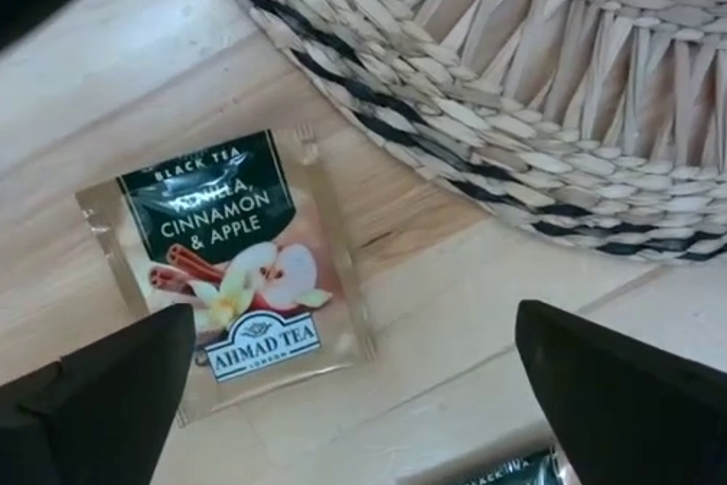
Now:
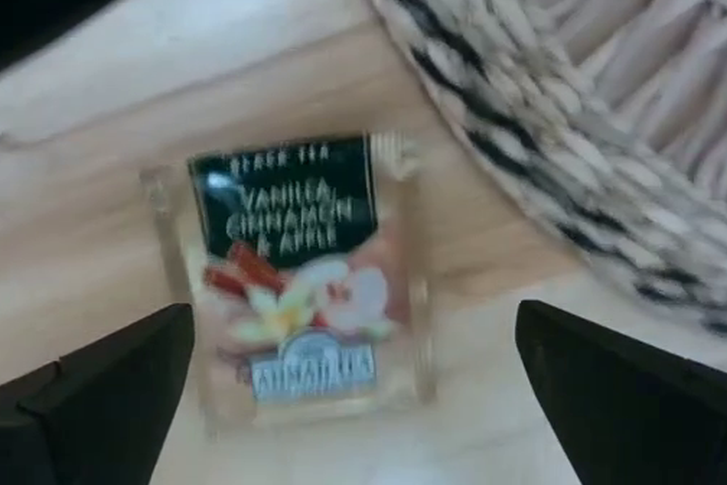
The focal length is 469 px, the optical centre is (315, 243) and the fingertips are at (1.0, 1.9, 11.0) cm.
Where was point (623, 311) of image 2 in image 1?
[531, 249]
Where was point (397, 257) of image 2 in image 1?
[318, 234]
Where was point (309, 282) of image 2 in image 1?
[243, 269]
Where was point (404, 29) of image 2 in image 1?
[284, 36]
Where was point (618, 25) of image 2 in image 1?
[467, 3]
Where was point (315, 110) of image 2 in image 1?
[222, 118]
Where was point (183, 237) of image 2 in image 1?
[126, 247]
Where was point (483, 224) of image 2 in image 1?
[390, 194]
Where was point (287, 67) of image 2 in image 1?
[190, 84]
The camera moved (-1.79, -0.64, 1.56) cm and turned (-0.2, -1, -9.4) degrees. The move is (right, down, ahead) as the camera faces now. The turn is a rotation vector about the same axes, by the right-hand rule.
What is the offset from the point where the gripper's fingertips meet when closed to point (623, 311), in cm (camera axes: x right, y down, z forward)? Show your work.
Match in image 1: (531, 249)
Lens distortion: small
Without the rotation = (531, 249) rotated by (0.2, 1, 9.4) degrees = (537, 284)
Disparity in x = 537 - 623 = -86 px
Pixels from centre = 537 - 315 = 222 px
Depth = (focal length × move right - pixels from centre × move ahead) / disparity = (469 × (-1.79) - 222 × 1.56) / (-86) = (-839.51 - 346.32) / (-86) = -1185.83 / (-86) = 13.8 cm
Right of the camera = (x - centre x) × depth / focal length = (623 - 315) × 13.8 / 469 = 9.1 cm
Down from the camera = (y - centre y) × depth / focal length = (311 - 243) × 13.8 / 469 = 2.0 cm
Offset = (right, down, depth) - fingertips = (9.1, 2.0, 13.8) - (1.0, 1.9, 11.0) = (8.1, 0.1, 2.8) cm
Is that point where the fingertips would close? no
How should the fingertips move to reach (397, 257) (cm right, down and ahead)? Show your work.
Match in image 1: (318, 234)
Lens distortion: small
Without the rotation = (318, 234) rotated by (0.2, 1, 9.4) degrees = (328, 234)
Disparity in x = 328 - 397 = -69 px
Pixels from centre = 328 - 315 = 13 px
Depth = (focal length × move right - pixels from centre × move ahead) / disparity = (469 × (-1.79) - 13 × 1.56) / (-69) = (-839.51 - 20.28) / (-69) = -859.79 / (-69) = 12.5 cm
Right of the camera = (x - centre x) × depth / focal length = (397 - 315) × 12.5 / 469 = 2.2 cm
Down from the camera = (y - centre y) × depth / focal length = (257 - 243) × 12.5 / 469 = 0.4 cm
Offset = (right, down, depth) - fingertips = (2.2, 0.4, 12.5) - (1.0, 1.9, 11.0) = (1.2, -1.5, 1.5) cm
Is that point where the fingertips would close? no
